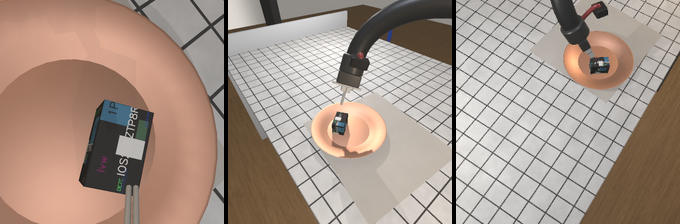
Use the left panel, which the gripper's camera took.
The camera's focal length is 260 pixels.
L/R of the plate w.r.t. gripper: Left.
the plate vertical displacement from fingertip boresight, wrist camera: 3 centimeters up.
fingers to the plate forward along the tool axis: 9 centimeters.
